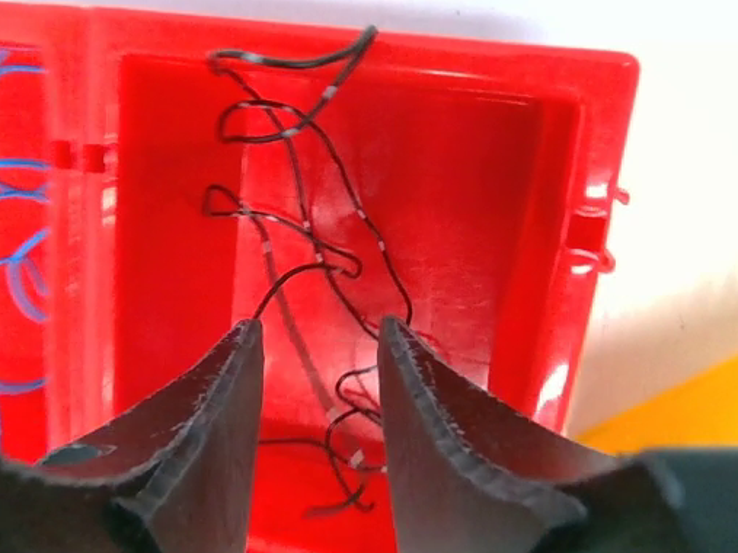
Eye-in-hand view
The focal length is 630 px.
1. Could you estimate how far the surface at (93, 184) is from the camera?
14.6 centimetres
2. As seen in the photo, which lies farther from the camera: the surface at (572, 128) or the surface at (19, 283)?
the surface at (19, 283)
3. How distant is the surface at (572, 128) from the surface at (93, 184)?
10.9 centimetres
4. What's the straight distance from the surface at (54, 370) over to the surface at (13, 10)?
9.0 centimetres
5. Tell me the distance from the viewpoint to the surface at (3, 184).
23.4 centimetres
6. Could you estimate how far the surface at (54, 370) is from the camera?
16.1 centimetres
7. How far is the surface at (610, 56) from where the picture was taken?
11.8 centimetres
